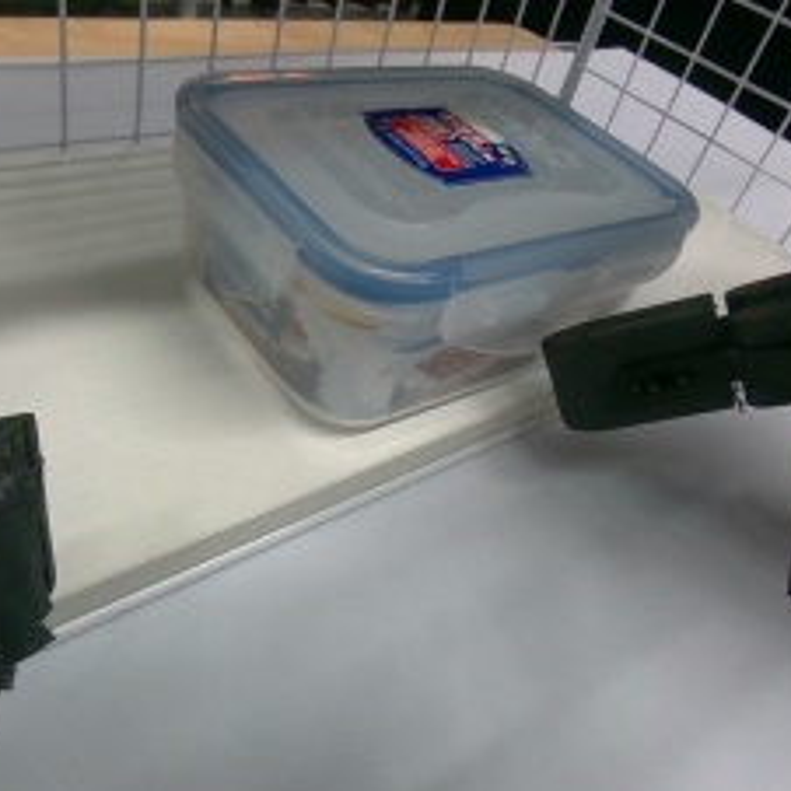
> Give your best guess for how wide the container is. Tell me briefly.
Approximately 132 mm.
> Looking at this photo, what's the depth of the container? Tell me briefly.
It's roughly 178 mm from the lens.
